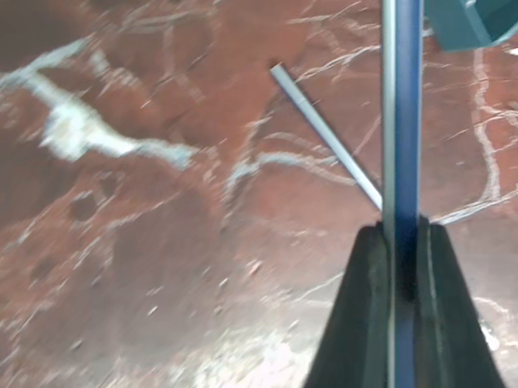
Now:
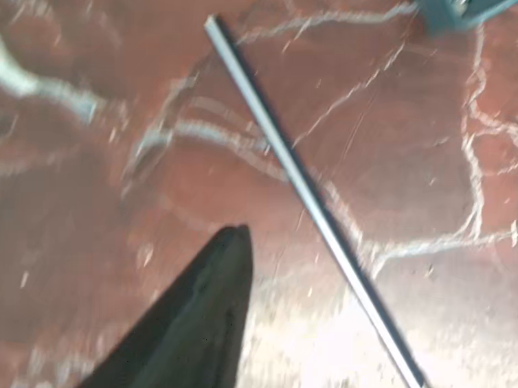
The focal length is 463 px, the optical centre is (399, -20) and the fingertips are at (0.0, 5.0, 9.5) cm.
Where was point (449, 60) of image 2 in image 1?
[458, 69]
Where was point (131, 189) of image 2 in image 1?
[230, 216]
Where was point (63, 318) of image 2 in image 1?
[192, 335]
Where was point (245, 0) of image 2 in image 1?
[297, 45]
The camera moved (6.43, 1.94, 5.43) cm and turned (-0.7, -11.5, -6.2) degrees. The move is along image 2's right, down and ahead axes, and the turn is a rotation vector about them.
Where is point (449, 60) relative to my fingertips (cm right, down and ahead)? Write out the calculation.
Match in image 1: (458, 69)
Lens distortion: small
Without the rotation = (458, 69) rotated by (0.7, 11.5, 6.2) degrees = (545, 78)
Shift in x = 545 - 449 = 96 px
Pixels from centre = 545 - 399 = 146 px
Depth = (focal length * move right - pixels from centre * move ahead) / shift = (463 * 6.43 - 146 * 5.43) / 96 = (2977.09 - 792.78) / 96 = 2184.31 / 96 = 22.8 cm
Right of the camera ~ 2.5 cm
Down from the camera ~ 3.7 cm
From the fingertips = (right, down, depth) - fingertips = (2.5, 3.7, 22.8) - (0.0, 5.0, 9.5) = (2.5, -1.3, 13.3) cm
Would closing now pinch that exact spot? no
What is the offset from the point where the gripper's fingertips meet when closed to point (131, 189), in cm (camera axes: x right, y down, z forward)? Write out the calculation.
Match in image 1: (230, 216)
Lens distortion: small
Without the rotation = (230, 216) rotated by (0.7, 11.5, 6.2) degrees = (308, 183)
Shift in x = 308 - 131 = 177 px
Pixels from centre = 308 - 399 = -91 px
Depth = (focal length * move right - pixels from centre * move ahead) / shift = (463 * 6.43 - (-91) * 5.43) / 177 = (2977.09 - (-494.13)) / 177 = 3471.22 / 177 = 19.6 cm
Right of the camera ~ -11.4 cm
Down from the camera ~ 8.3 cm
From the fingertips = (right, down, depth) - fingertips = (-11.4, 8.3, 19.6) - (0.0, 5.0, 9.5) = (-11.4, 3.3, 10.1) cm
Would closing now pinch that exact spot? no
